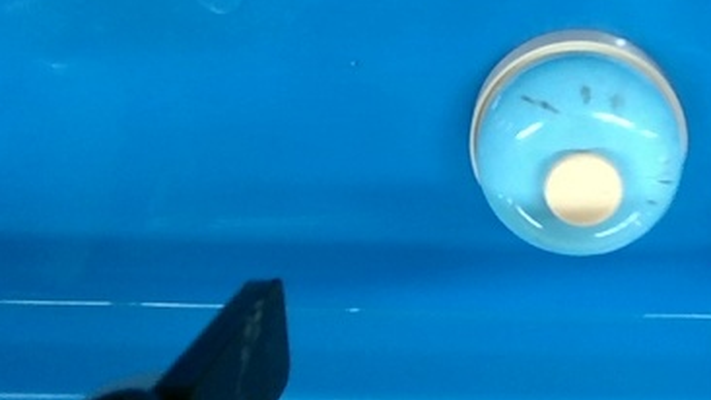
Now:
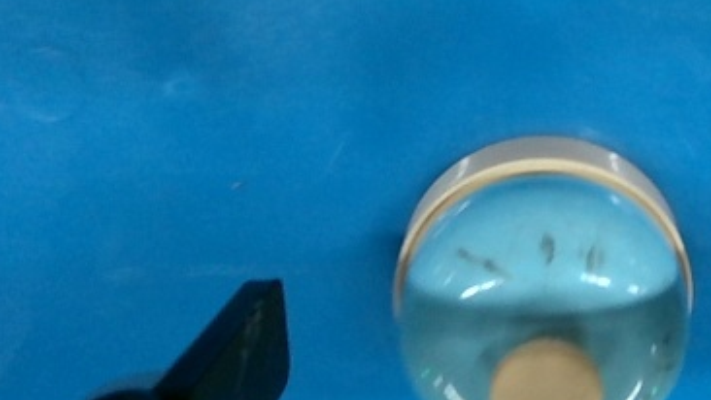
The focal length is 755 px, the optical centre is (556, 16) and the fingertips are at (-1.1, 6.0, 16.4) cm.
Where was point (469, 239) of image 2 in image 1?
[529, 89]
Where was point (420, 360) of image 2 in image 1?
[495, 172]
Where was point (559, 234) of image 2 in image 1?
[593, 85]
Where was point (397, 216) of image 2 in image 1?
[471, 86]
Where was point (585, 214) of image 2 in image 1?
[611, 74]
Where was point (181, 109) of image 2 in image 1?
[316, 5]
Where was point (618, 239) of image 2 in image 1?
[634, 91]
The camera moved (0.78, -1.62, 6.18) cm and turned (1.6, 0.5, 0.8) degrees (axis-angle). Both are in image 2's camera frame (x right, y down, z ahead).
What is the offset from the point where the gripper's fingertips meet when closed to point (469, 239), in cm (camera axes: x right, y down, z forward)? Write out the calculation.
Match in image 1: (529, 89)
Lens distortion: small
Without the rotation = (529, 89) rotated by (-1.6, -0.5, -0.8) degrees = (523, 111)
Shift in y = 111 − 239 = -128 px
Pixels from centre = 111 − 16 = 95 px
Depth = (focal length × move down − pixels from centre × move ahead) ÷ shift = (755 × (-1.62) − 95 × 6.18) ÷ (-128) = (-1223.1 − 587.1) ÷ (-128) = -1810.2 ÷ (-128) = 14.1 cm
Right of the camera = (x − centre x) × depth ÷ focal length = (469 − 556) × 14.1 ÷ 755 = -1.6 cm
Down from the camera = (y − centre y) × depth ÷ focal length = (239 − 16) × 14.1 ÷ 755 = 4.2 cm
Offset = (right, down, depth) − fingertips = (-1.6, 4.2, 14.1) − (-1.1, 6.0, 16.4) = (-0.5, -1.8, -2.3) cm
Would closing now pinch that exact spot? no
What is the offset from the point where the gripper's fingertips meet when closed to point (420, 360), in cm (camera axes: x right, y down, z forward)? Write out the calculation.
Match in image 1: (495, 172)
Lens distortion: small
Without the rotation = (495, 172) rotated by (-1.6, -0.5, -0.8) degrees = (490, 195)
Shift in y = 195 − 360 = -165 px
Pixels from centre = 195 − 16 = 179 px
Depth = (focal length × move down − pixels from centre × move ahead) ÷ shift = (755 × (-1.62) − 179 × 6.18) ÷ (-165) = (-1223.1 − 1106.22) ÷ (-165) = -2329.32 ÷ (-165) = 14.1 cm
Right of the camera = (x − centre x) × depth ÷ focal length = (420 − 556) × 14.1 ÷ 755 = -2.5 cm
Down from the camera = (y − centre y) × depth ÷ focal length = (360 − 16) × 14.1 ÷ 755 = 6.4 cm
Offset = (right, down, depth) − fingertips = (-2.5, 6.4, 14.1) − (-1.1, 6.0, 16.4) = (-1.4, 0.4, -2.3) cm
Would closing now pinch that exact spot? yes
